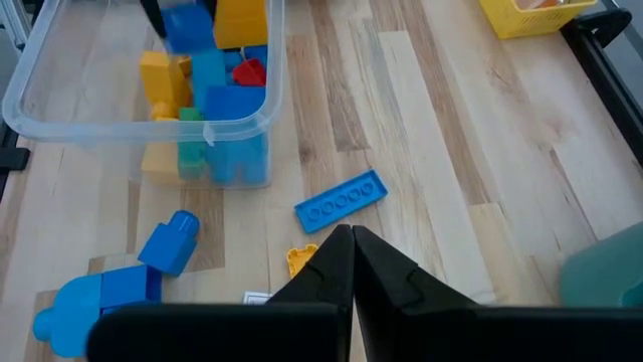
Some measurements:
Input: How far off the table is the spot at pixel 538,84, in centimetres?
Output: 0.0
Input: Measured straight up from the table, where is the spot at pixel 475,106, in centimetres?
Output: 0.0
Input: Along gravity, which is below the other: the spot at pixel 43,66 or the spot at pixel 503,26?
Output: spot at pixel 503,26
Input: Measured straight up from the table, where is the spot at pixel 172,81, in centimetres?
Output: 5.3
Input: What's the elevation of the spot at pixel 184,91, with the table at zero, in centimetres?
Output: 2.8
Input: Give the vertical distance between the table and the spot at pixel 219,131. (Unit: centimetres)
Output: 14.6
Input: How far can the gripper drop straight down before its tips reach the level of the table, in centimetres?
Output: 22.7
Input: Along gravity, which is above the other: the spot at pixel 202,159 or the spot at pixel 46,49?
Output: spot at pixel 46,49
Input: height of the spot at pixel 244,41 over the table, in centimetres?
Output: 4.1
